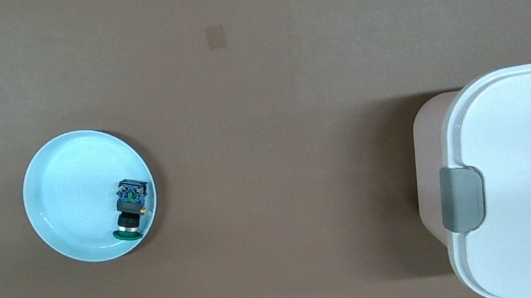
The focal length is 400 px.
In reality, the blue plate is 18.3 cm wide.
